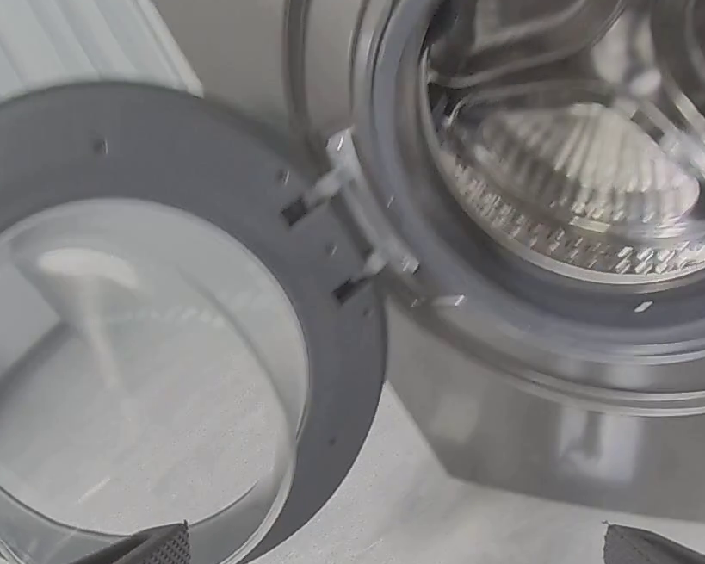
> is the surface at <303, 291> nearer to camera compared to the surface at <511, 166>
yes
> is the surface at <436, 5> nearer to camera compared to the surface at <346, 449>
yes
> is the surface at <572, 175> nearer to camera compared to the surface at <130, 381>
no
> In three-dimensional space, how far apart are the surface at <436, 5> and the surface at <694, 387> (mm)?
344 mm
